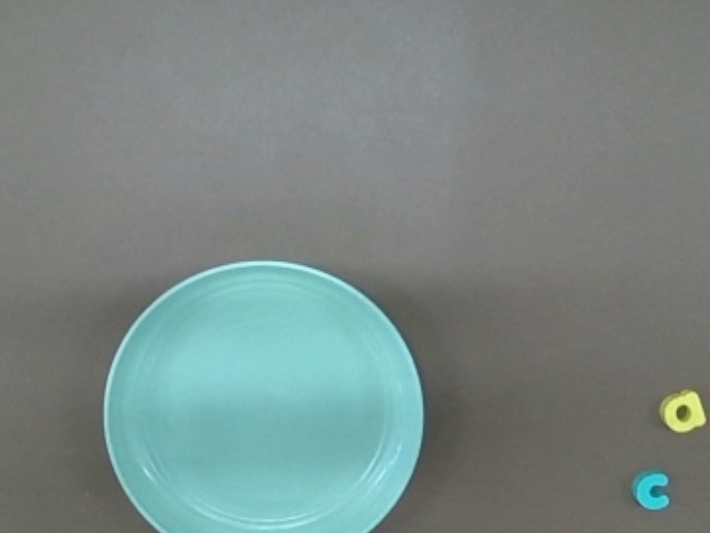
Input: Distance from the spot at (x=295, y=309) to the spot at (x=14, y=317) in inches? Return JSON.
Output: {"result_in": 7.1}
Input: Check whether the distance from the camera to the spot at (x=50, y=301) exceeds 10 inches. Return JSON.
Output: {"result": true}
Input: Estimate how far from the lens the spot at (x=295, y=309) is. Use inches. Return JSON.
Output: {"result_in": 19.0}
Input: What distance is the spot at (x=333, y=341) from the camera at in inches? Return JSON.
Output: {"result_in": 19.2}
Input: How far is it from the spot at (x=52, y=162) over to the spot at (x=541, y=201) in inches? Return JSON.
Output: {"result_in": 12.1}
